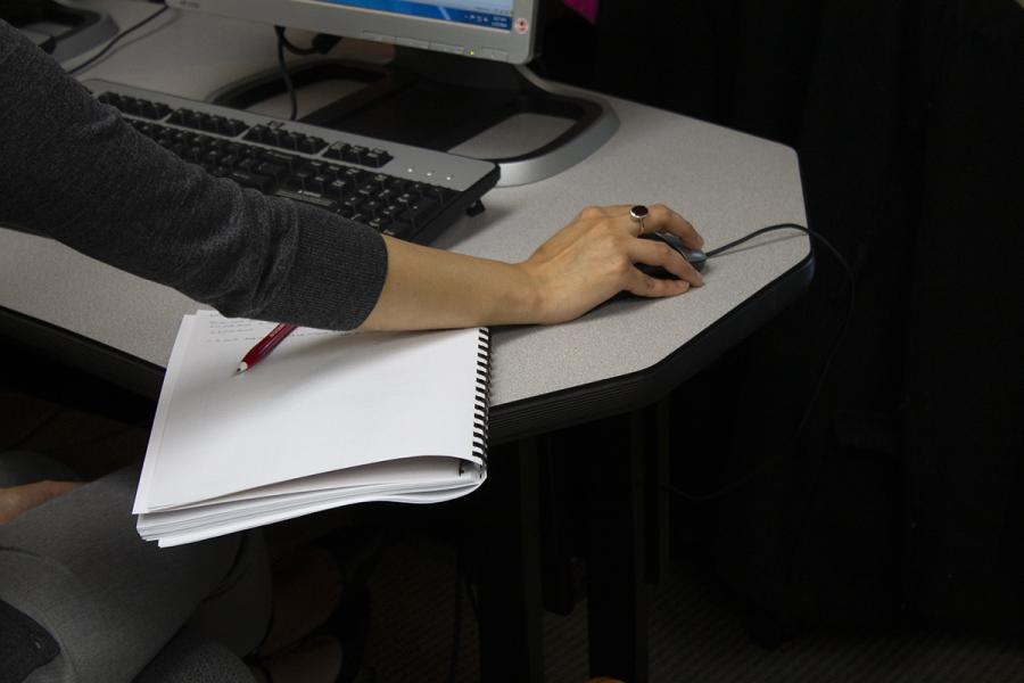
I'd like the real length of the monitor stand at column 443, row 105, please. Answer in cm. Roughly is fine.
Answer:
40 cm
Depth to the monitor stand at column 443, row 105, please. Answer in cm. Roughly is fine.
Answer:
177 cm
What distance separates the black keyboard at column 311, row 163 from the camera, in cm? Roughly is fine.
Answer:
156 cm
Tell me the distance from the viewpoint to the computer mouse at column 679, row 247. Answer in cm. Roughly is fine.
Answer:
144 cm
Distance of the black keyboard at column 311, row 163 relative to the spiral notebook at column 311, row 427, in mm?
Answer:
348 mm
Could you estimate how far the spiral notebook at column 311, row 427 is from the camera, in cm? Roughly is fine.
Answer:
129 cm
